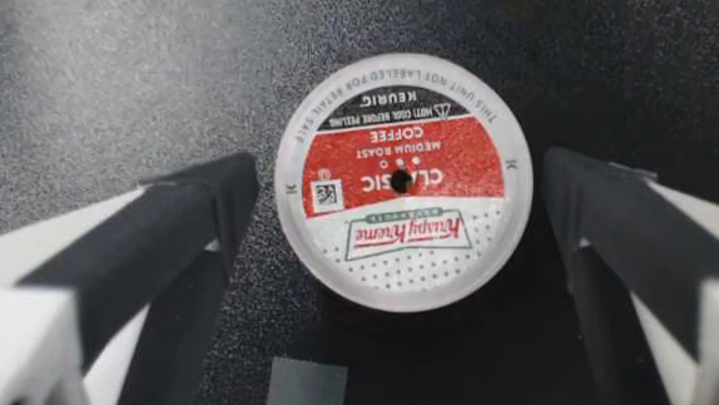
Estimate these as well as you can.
What gripper opening do I need for the red-printed lid? Roughly is fine. Tell me briefly. It's about 5 cm across.
Work out how far the red-printed lid is from the camera's viewpoint. Roughly is fine. Tell me briefly. It's roughly 16 cm from the lens.
